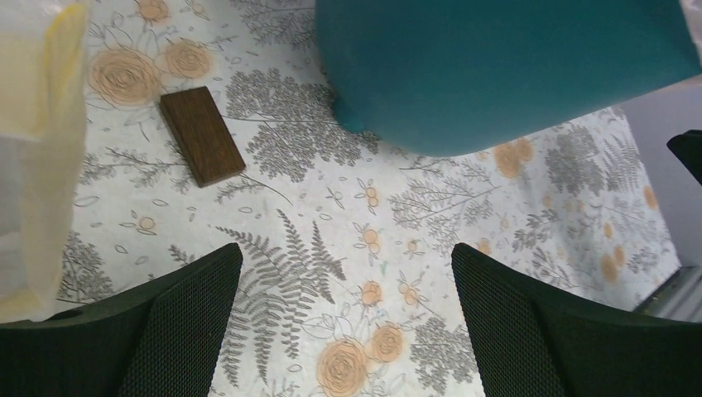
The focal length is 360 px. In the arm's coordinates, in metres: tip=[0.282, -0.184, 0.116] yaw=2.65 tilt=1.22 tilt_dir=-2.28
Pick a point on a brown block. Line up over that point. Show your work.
Brown block: pixel (200, 136)
Where the gripper would land: (268, 270)
Error right in the image ≈ -0.054 m
Error up in the image ≈ 0.078 m
Image right, in the arm's axes = (cos(yaw), sin(yaw)) = (cos(2.65), sin(2.65)) = (-0.882, 0.472)
Image up, in the arm's axes = (-sin(yaw), cos(yaw)) = (-0.472, -0.882)
Move = error right × image right + error up × image up = -0.054 × (-0.882, 0.472) + 0.078 × (-0.472, -0.882) = (0.011, -0.094) m
New position = tip + move = (0.282, -0.184) + (0.011, -0.094) = (0.293, -0.278) m
Length of the move = √(0.011² + (-0.094)²) = 0.095 m
Lined up already (within 0.02 m)? 0.095 ≥ 0.02, so no
